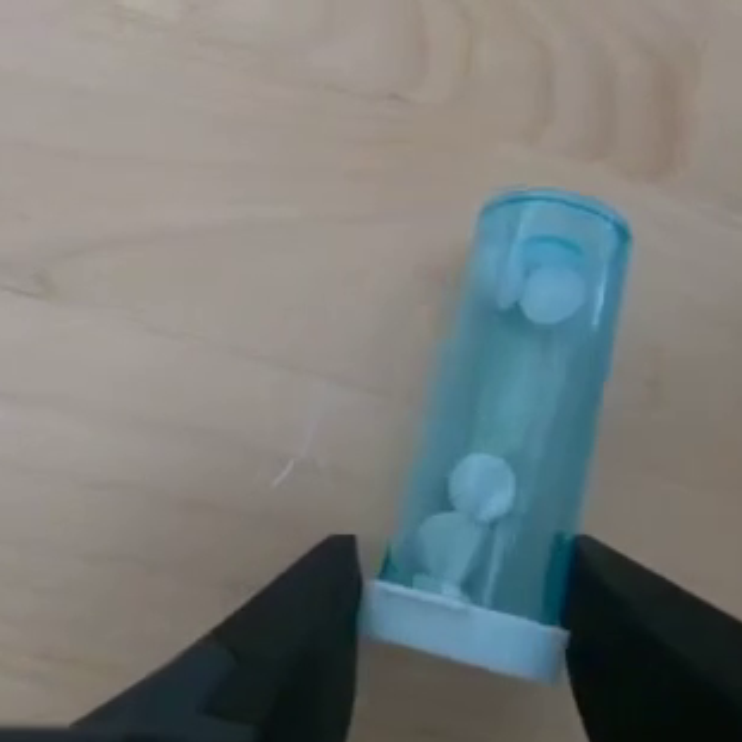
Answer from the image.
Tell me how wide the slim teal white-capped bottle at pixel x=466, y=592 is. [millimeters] 22 mm
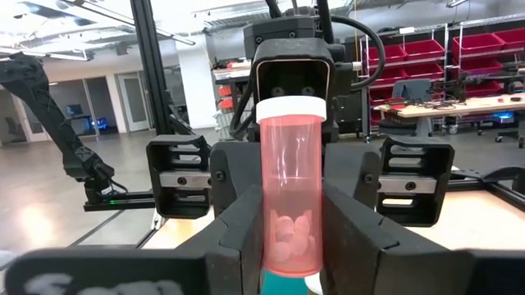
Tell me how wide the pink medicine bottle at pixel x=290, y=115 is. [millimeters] 21 mm
